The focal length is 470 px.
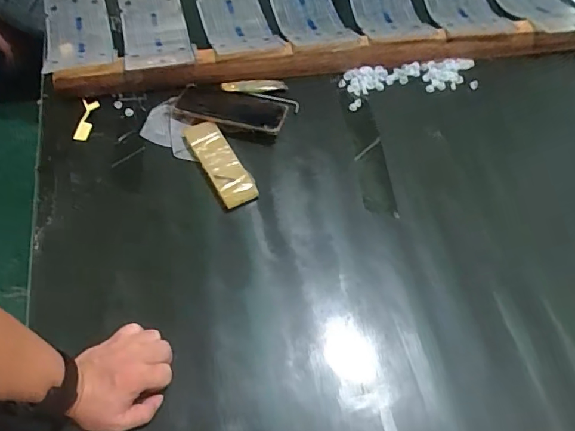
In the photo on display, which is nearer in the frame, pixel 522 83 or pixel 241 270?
pixel 241 270

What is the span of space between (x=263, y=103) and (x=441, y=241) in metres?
0.322

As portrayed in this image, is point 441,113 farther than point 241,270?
Yes

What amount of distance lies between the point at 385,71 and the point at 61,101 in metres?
0.492

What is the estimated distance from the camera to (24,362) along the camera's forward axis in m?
0.400

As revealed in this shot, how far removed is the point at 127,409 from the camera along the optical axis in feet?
1.589

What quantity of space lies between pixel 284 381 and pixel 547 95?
20.72 inches

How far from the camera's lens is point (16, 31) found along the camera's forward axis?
116.4cm

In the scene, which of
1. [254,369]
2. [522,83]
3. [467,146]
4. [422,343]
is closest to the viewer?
[254,369]

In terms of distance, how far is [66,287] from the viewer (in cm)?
55.5

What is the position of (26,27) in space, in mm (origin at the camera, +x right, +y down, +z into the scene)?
(-646, -467, 1114)

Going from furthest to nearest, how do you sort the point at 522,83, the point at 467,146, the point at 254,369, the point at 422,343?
the point at 522,83
the point at 467,146
the point at 422,343
the point at 254,369

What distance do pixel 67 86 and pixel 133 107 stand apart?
10.1 cm

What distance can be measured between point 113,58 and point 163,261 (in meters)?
0.337

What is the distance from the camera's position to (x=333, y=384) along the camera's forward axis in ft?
1.742

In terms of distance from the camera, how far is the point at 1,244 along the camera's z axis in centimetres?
140.0

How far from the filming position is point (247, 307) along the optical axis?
56.1 cm

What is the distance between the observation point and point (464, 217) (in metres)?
0.615

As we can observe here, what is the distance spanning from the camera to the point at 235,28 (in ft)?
2.474

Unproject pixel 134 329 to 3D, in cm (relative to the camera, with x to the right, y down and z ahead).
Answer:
(-17.3, 12.9, 52.1)

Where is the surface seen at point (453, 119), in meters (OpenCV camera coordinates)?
(0.228, -0.133, 0.681)

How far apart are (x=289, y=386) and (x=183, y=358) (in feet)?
0.411

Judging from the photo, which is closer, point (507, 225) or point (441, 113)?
point (507, 225)
